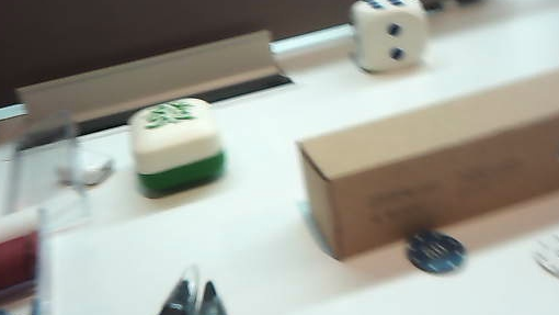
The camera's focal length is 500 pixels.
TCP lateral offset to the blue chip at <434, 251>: Right by 14.0 cm
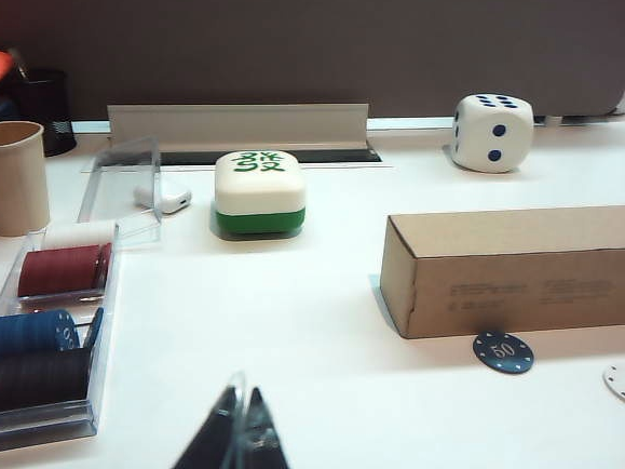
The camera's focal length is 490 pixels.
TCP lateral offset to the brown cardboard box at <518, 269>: Right by 16.1 cm
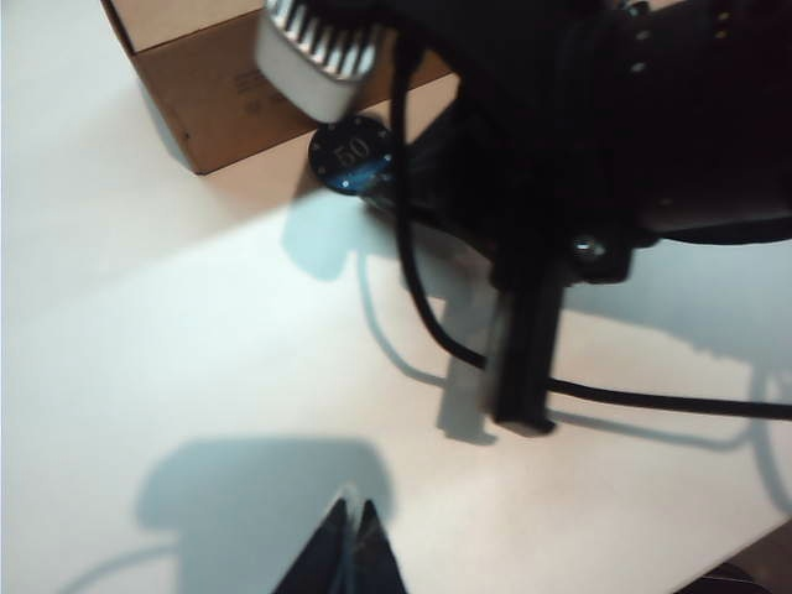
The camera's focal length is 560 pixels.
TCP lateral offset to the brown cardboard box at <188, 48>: Left by 6.3 cm
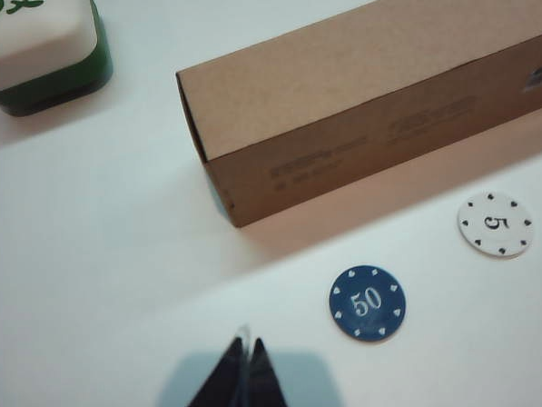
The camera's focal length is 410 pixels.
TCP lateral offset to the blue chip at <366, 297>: Right by 5.0 cm
